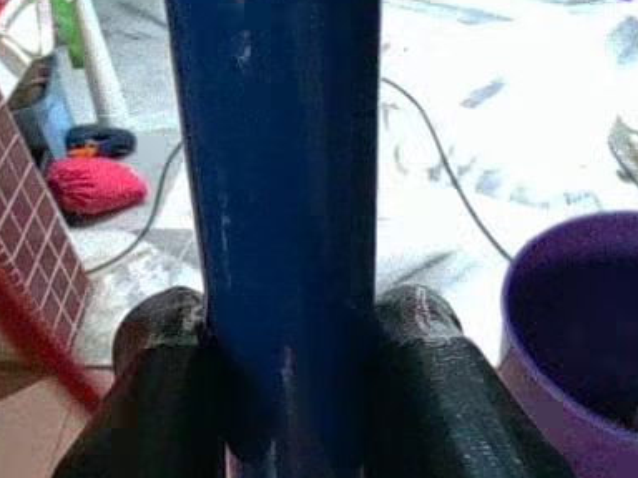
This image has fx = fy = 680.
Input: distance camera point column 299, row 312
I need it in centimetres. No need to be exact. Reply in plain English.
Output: Somewhere near 7 centimeters.
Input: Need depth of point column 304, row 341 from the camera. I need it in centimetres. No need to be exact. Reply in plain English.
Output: Somewhere near 8 centimeters.
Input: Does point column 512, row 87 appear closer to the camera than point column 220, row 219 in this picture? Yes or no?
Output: No
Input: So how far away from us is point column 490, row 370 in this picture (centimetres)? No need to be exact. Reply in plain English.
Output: It's roughly 8 centimeters from the lens.
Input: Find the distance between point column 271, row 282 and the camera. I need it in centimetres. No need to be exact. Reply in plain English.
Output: About 7 centimeters.
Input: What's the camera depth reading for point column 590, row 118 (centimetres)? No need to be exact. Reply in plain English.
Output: Depth: 135 centimeters.
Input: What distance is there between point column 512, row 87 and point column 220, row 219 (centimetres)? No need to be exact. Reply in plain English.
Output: They're about 146 centimeters apart.
